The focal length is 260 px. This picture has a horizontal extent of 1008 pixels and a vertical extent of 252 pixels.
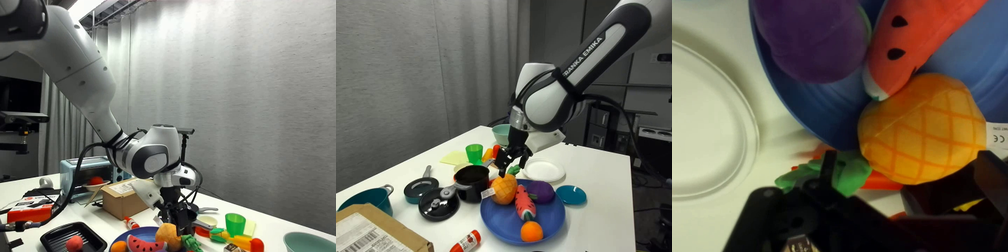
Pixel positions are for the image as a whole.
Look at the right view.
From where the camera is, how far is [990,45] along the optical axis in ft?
0.749

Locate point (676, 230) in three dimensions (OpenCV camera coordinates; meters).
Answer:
(-0.196, 0.126, 0.321)

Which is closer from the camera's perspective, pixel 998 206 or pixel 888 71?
pixel 998 206

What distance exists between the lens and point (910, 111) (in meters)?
0.189

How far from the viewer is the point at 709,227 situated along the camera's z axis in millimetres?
320

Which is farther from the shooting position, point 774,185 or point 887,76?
point 774,185

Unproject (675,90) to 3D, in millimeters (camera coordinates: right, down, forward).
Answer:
(-144, -31, 236)

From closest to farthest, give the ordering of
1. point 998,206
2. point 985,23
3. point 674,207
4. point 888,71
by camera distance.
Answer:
point 998,206 → point 888,71 → point 985,23 → point 674,207

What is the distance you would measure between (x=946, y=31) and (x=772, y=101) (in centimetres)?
16.1

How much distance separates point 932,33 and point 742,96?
16.3 centimetres

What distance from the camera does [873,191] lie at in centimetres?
30.7

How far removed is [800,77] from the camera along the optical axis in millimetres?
181

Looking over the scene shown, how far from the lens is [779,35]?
6.26 inches

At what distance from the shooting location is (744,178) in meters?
0.283

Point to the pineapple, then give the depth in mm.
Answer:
(922, 129), 185 mm

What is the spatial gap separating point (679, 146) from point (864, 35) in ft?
0.697

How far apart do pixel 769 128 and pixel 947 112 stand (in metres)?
0.167

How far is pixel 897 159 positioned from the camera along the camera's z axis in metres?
0.193
